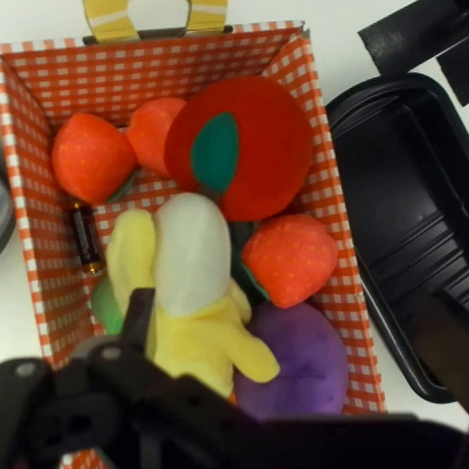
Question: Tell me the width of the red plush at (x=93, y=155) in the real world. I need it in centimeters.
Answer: around 4.8 centimeters

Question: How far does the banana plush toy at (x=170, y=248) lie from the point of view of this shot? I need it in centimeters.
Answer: around 22.7 centimeters

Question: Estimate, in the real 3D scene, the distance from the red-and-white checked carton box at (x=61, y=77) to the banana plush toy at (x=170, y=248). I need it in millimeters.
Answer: around 122 millimeters

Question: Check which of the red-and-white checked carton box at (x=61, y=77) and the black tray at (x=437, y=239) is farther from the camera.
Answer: the black tray

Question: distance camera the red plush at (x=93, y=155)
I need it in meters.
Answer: around 0.290 meters

